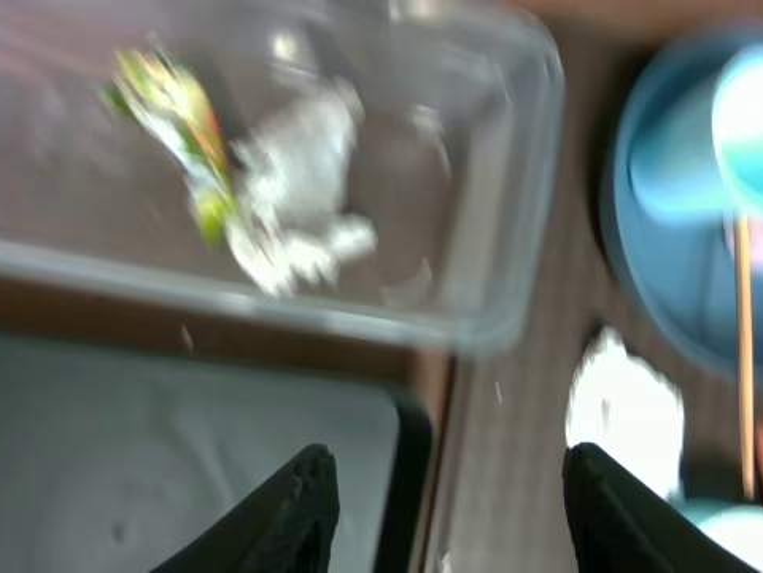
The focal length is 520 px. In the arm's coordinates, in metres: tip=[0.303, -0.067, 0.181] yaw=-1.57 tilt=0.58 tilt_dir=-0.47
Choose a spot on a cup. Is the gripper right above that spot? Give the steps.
Cup: pixel (762, 174)
Going straight down, the gripper lands at: (341, 369)
Error right in the image ~ 0.214 m
Error up in the image ~ 0.107 m
Image right, in the arm's axes = (cos(yaw), sin(yaw)) = (cos(-1.57), sin(-1.57)) = (0.001, -1.000)
Image up, in the arm's axes = (-sin(yaw), cos(yaw)) = (1.000, 0.001)
Move = error right * image right + error up * image up = 0.214 * (0.001, -1.000) + 0.107 * (1.000, 0.001) = (0.107, -0.214) m
New position = tip + move = (0.303, -0.067) + (0.107, -0.214) = (0.410, -0.281) m
Length of the move = sqrt(0.107**2 + (-0.214)**2) = 0.239 m
Lined up (within 0.02 m)? 0.239 >= 0.02, so no
